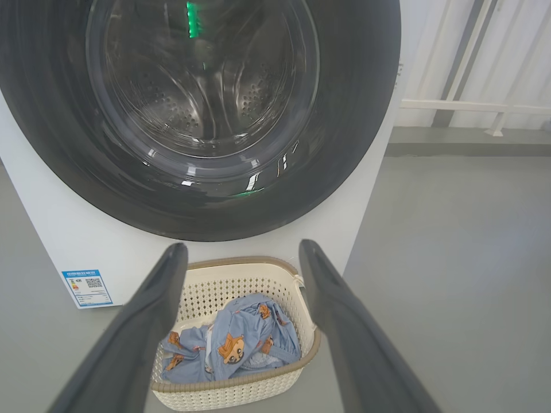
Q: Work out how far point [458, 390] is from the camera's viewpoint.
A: Approximately 516 mm.
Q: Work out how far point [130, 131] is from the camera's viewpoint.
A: Approximately 398 mm.
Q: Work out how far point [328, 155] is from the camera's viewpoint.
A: Approximately 425 mm.
